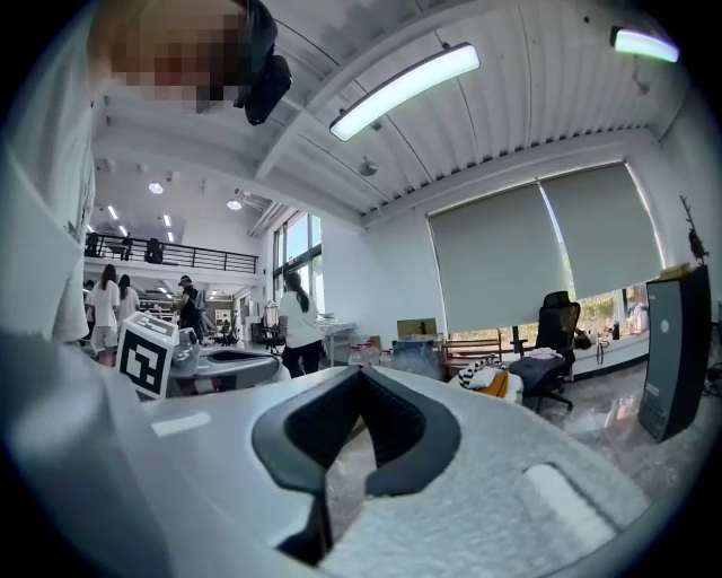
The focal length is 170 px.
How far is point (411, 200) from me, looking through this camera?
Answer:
2.33m
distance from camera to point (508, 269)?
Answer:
1.72m
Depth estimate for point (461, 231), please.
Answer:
2.10m
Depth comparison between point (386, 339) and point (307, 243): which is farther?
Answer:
Point (307, 243)
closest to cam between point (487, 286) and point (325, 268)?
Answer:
Point (487, 286)
